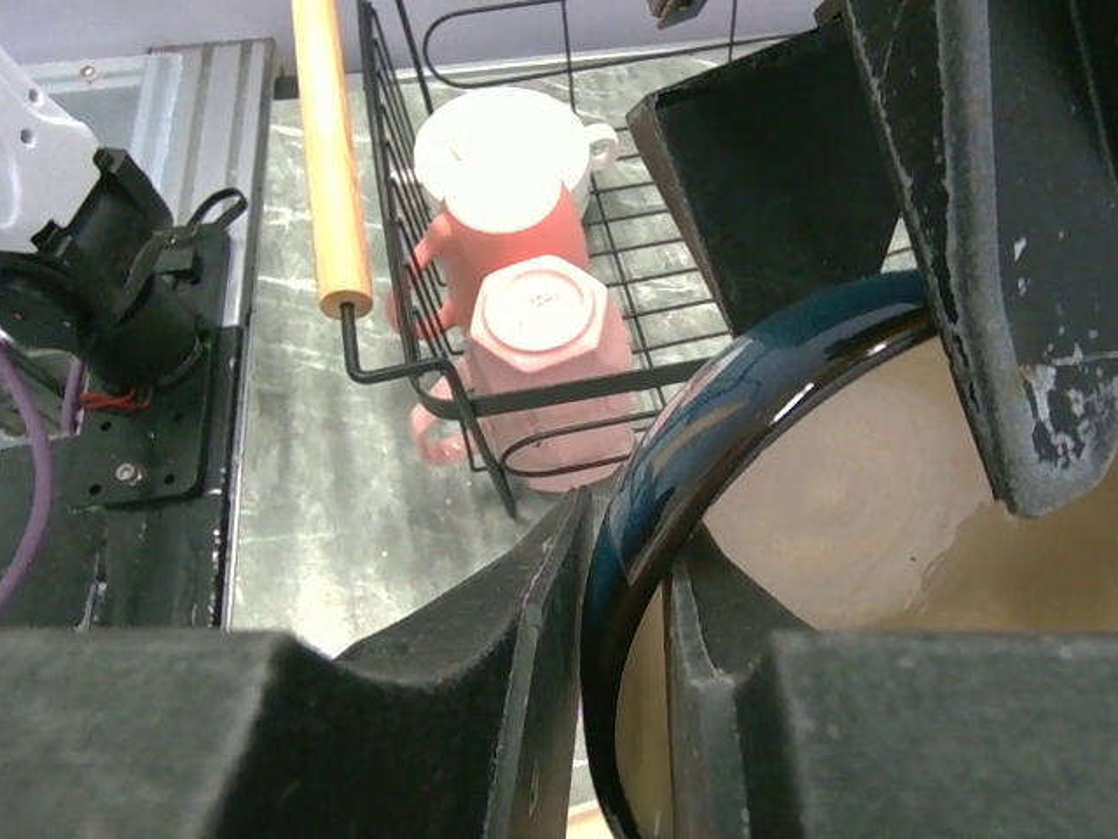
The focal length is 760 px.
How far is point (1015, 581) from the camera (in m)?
0.158
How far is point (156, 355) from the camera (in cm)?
42.9
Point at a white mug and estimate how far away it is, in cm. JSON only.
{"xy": [512, 123], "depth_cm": 47.8}
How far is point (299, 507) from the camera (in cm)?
43.0
